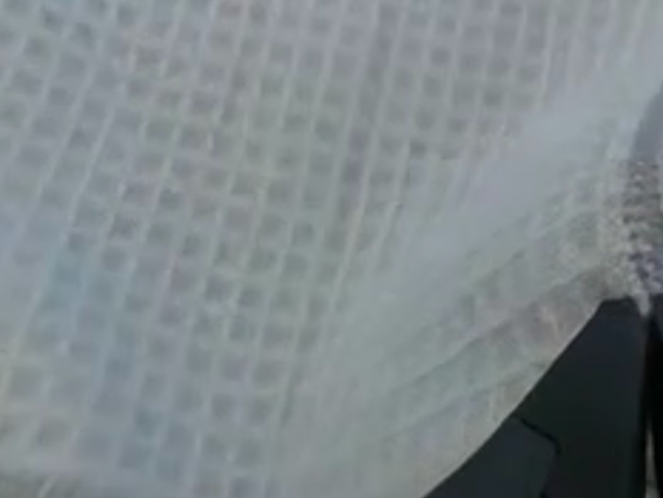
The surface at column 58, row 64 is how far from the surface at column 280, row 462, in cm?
9.4 cm
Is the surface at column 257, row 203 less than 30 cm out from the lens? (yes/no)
yes
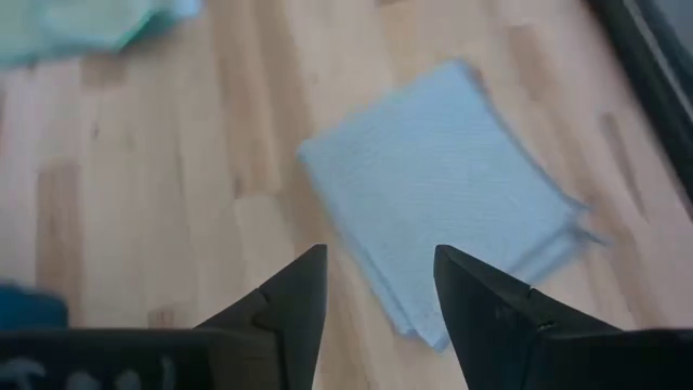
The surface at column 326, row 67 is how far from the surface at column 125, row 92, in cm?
20.3 cm
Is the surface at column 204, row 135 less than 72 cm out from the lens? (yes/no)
yes
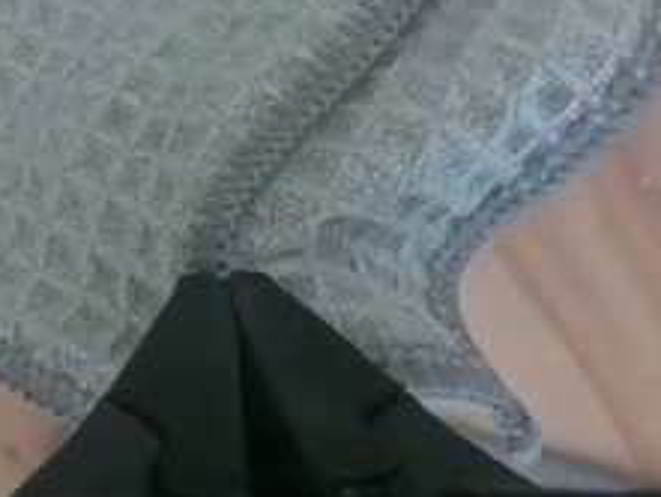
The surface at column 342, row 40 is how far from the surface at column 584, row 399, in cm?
9.3 cm
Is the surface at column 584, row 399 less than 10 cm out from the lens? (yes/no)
no
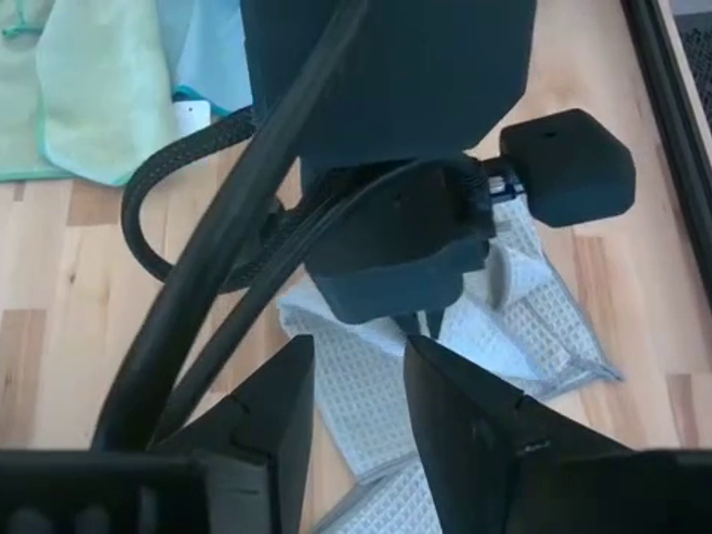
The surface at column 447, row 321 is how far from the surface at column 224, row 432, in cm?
34.5 cm
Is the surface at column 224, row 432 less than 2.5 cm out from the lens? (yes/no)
no
